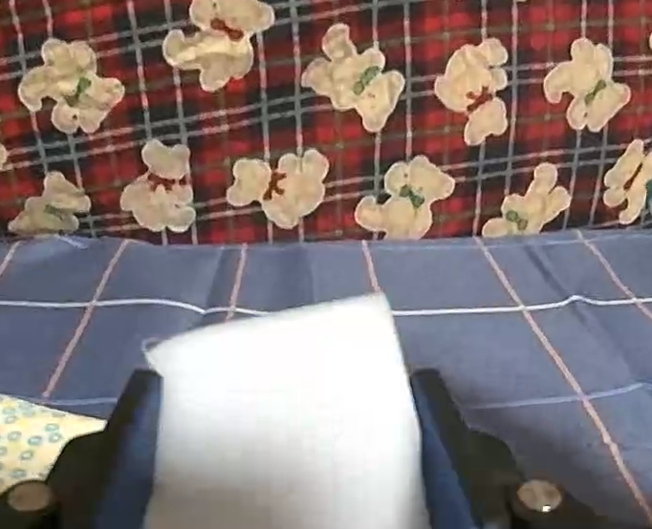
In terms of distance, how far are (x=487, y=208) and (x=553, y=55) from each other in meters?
0.13

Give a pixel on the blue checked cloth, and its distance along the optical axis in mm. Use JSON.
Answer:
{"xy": [588, 347], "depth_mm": 312}

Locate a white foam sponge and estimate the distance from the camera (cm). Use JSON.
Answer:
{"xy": [288, 458], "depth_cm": 10.1}

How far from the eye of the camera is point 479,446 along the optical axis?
0.09 m

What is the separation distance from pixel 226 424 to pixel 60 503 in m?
0.04

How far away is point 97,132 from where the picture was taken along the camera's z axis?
0.39 meters

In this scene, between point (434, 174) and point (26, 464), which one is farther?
point (434, 174)

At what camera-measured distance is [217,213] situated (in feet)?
1.44

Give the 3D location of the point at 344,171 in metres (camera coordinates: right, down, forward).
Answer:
(0.014, -0.069, 0.433)

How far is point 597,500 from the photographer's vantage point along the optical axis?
0.21m

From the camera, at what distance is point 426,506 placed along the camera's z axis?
0.10 metres

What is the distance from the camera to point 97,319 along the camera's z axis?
0.33 m

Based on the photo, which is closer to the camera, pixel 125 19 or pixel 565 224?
pixel 125 19

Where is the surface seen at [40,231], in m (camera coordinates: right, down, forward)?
(-0.228, -0.025, 0.429)

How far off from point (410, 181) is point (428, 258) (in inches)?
2.47

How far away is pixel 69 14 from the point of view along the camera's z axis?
0.34 metres

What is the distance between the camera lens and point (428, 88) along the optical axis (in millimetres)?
409

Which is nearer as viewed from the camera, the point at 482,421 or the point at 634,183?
the point at 482,421

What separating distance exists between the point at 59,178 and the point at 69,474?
1.211 feet
